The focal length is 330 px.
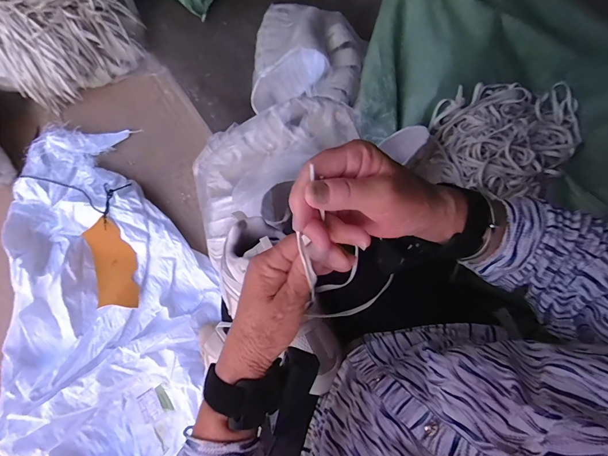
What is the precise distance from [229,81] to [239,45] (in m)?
0.142

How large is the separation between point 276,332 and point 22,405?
760 mm

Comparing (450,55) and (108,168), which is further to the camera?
(108,168)

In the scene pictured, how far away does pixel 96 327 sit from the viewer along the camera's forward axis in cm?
77.0

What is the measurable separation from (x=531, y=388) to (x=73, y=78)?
3.837 ft

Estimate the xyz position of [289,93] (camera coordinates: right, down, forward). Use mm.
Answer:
(-36, -347, 852)

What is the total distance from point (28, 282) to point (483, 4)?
117.7cm

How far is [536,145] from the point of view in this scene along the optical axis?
70.7cm

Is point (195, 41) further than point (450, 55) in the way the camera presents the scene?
Yes

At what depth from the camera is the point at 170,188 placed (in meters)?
0.924

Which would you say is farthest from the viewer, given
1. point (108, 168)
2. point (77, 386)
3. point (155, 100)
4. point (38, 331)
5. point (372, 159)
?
point (155, 100)

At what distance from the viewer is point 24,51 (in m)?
0.847

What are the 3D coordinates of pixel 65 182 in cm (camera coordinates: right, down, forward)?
(-64.0, -12.1, 88.9)

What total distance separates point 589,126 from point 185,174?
99.4cm

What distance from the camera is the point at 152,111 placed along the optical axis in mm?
1010

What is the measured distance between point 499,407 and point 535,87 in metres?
0.821

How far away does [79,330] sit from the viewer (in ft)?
2.573

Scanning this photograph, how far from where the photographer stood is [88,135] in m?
0.934

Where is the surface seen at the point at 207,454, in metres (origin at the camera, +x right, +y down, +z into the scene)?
(-0.069, 0.161, 0.235)

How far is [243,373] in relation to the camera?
250 millimetres

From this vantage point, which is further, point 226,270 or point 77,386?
point 77,386

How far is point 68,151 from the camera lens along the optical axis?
0.912 m

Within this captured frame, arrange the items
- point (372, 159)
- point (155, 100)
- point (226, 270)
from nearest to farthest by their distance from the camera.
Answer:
point (372, 159) → point (226, 270) → point (155, 100)
